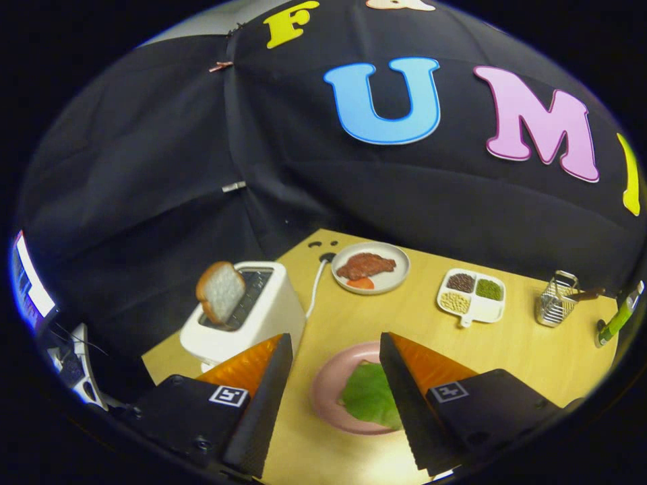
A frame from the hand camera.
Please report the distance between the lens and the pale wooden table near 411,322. 382mm, roughly.
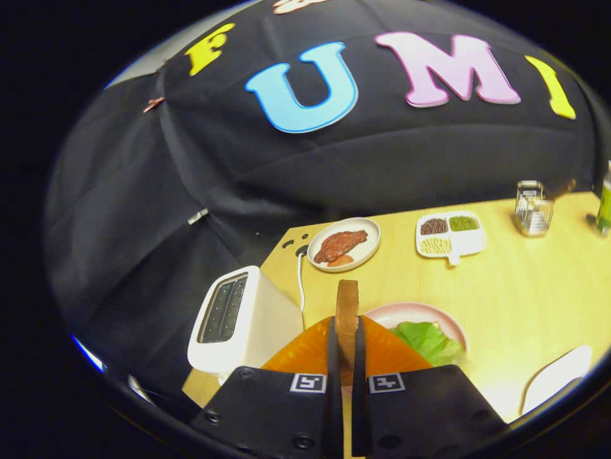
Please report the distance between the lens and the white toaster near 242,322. 232mm, roughly.
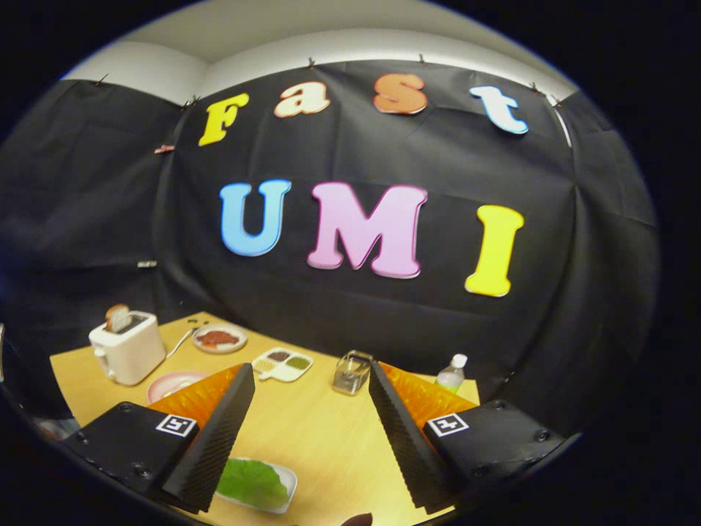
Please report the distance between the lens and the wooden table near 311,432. 367mm, roughly.
